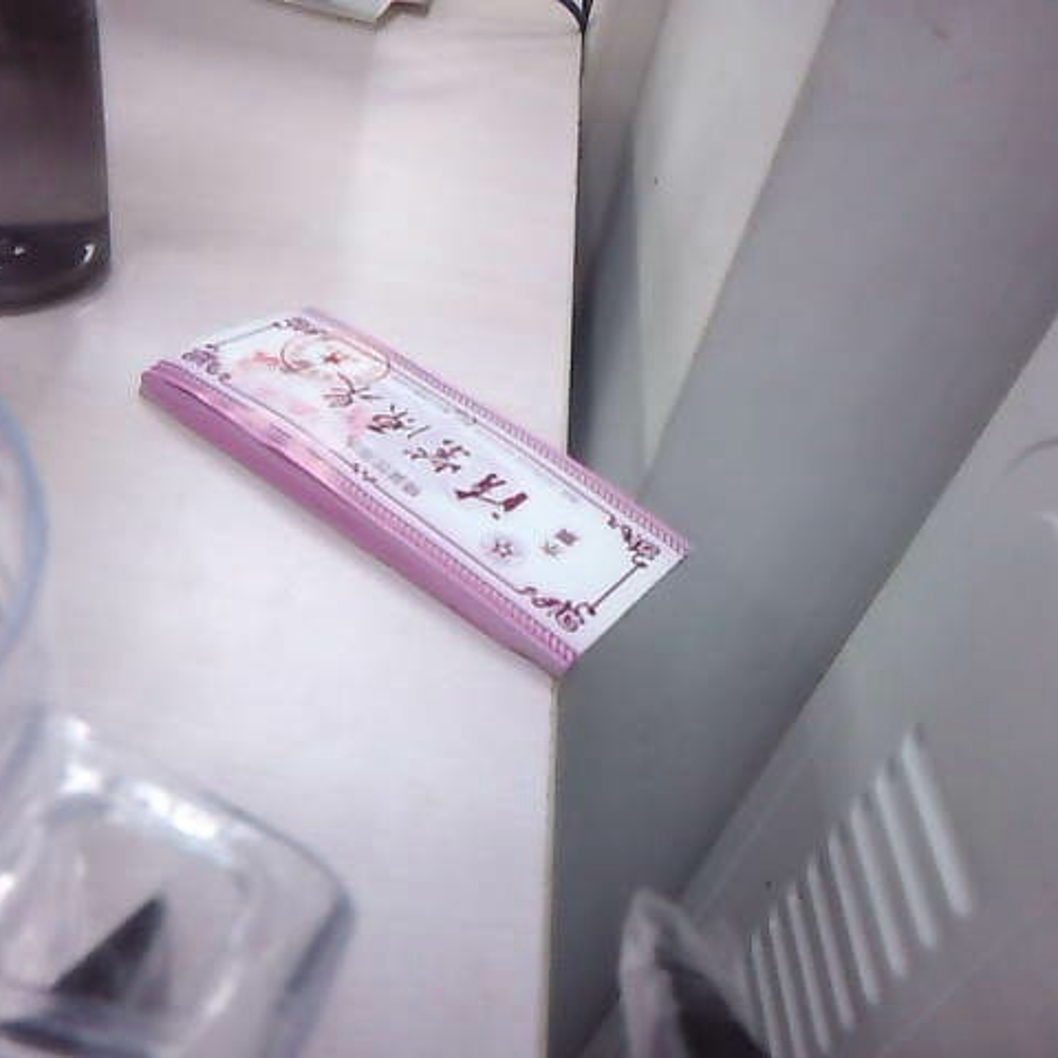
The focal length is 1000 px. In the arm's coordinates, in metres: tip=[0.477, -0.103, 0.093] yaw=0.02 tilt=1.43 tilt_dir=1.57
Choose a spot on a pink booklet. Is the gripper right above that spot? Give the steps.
Pink booklet: pixel (446, 490)
Where the gripper would land: below the image
Offset right in the image ≈ 0.002 m
Offset up in the image ≈ 0.143 m
Image right, in the arm's axes = (cos(yaw), sin(yaw)) = (cos(0.02), sin(0.02)) = (1.000, 0.020)
Image up, in the arm's axes = (-sin(yaw), cos(yaw)) = (-0.020, 1.000)
Move = offset right · image right + offset up · image up = 0.002 · (1.000, 0.020) + 0.143 · (-0.020, 1.000) = (-0.001, 0.143) m
Target = tip + move = (0.477, -0.103) + (-0.001, 0.143) = (0.476, 0.040) m
Distance to move = √((-0.001)² + 0.143²) = 0.143 m
Lined up (within 0.02 m)? 0.143 ≥ 0.02, so no
